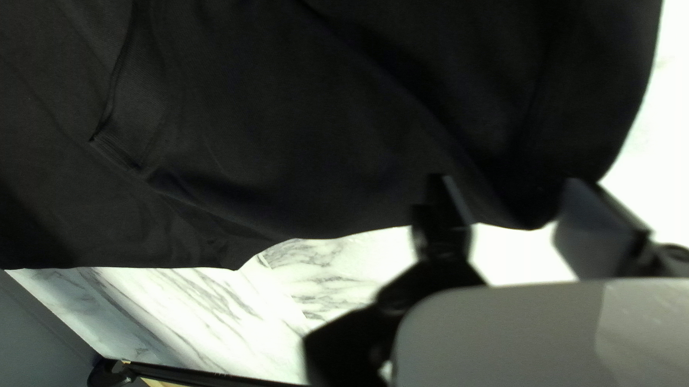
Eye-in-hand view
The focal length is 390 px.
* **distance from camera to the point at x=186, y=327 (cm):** 42.9
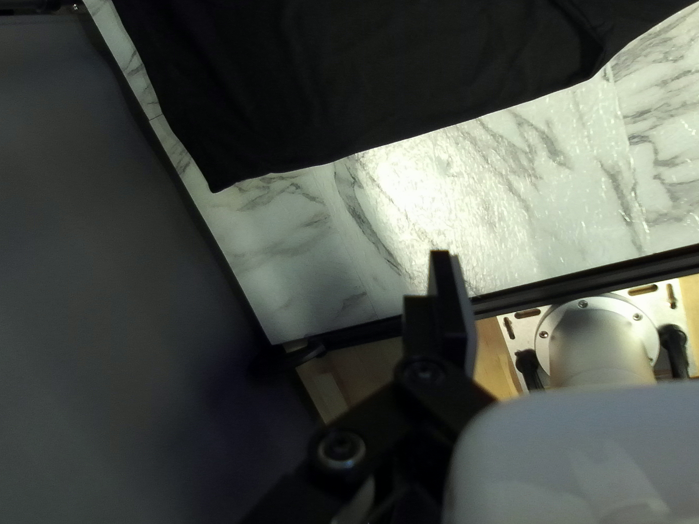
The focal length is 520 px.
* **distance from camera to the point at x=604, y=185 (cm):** 48.8
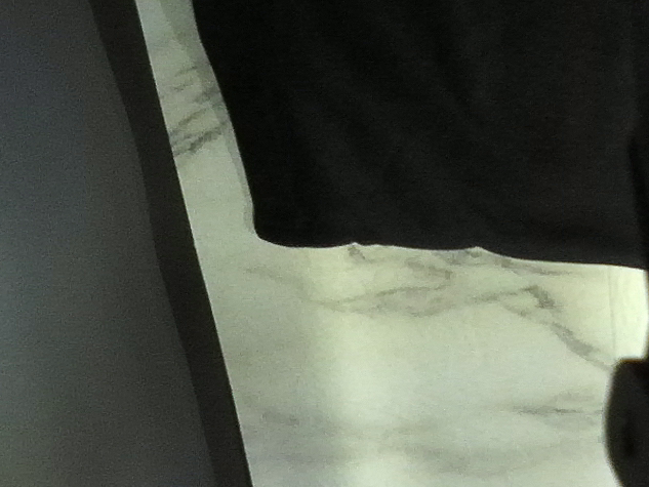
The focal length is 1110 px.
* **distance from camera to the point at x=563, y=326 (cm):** 38.8
